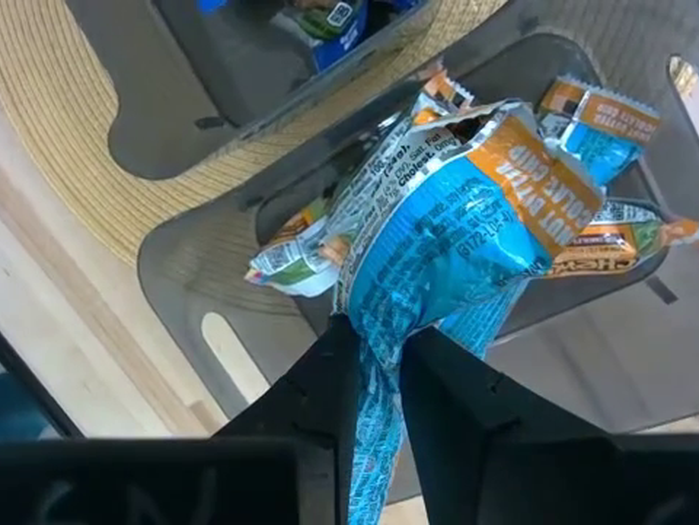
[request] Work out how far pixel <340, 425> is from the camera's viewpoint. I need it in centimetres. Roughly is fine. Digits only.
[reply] 6
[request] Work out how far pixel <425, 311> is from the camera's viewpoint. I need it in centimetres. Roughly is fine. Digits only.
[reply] 9
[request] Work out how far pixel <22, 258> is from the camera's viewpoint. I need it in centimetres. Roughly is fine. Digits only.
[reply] 31
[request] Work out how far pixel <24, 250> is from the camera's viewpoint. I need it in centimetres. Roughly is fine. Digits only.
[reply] 30
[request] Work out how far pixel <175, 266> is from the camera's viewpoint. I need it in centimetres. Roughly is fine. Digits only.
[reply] 28
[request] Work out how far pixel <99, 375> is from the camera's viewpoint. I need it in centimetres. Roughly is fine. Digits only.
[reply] 32
